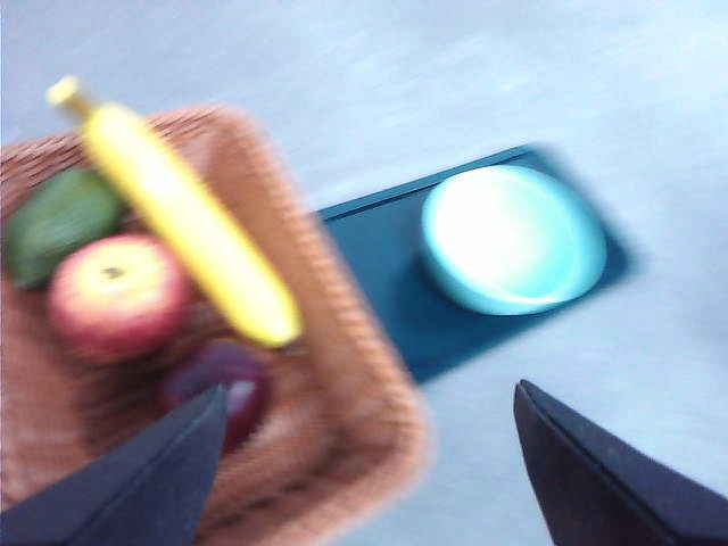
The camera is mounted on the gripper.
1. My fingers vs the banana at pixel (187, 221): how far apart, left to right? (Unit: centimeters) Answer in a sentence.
Measured left/right from the fingertips, the banana at pixel (187, 221) sits 12.0 centimeters left.
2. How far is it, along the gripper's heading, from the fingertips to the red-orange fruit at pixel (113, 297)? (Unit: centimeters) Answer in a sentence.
Only counting the approach direction, the red-orange fruit at pixel (113, 297) is forward of the fingertip plane by 14.6 centimeters.
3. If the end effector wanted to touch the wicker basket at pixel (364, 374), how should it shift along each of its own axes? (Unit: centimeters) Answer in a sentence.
In the tool frame, the offset from the fingertips to the wicker basket at pixel (364, 374) is 0.6 centimeters left, 9.0 centimeters down and 15.7 centimeters forward.
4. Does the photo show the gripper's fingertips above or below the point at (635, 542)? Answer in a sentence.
The gripper's fingertips appear above the point at (635, 542) in the photo.
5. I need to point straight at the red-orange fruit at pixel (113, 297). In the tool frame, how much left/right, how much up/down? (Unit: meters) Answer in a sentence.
To center the red-orange fruit at pixel (113, 297) on the tool axis, the gripper moves 0.137 meters left and 0.036 meters down.
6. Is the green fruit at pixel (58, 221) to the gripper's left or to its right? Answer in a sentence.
Measured against the claw, the green fruit at pixel (58, 221) lies left.
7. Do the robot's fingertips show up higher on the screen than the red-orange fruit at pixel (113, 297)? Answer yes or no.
No.
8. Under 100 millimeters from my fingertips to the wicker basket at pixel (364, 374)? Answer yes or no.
no
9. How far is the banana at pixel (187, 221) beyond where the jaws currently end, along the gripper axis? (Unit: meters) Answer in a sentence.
In the gripper's forward direction, the gap from the tips to the banana at pixel (187, 221) measures 0.218 meters.
